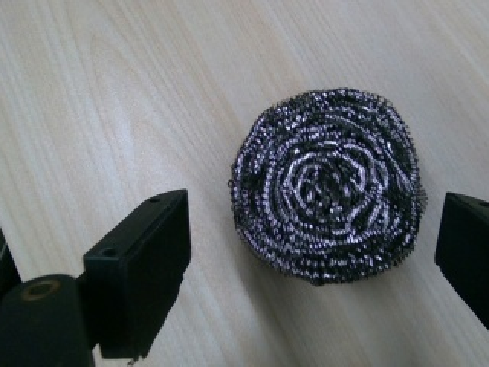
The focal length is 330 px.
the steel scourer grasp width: 0.05 m.
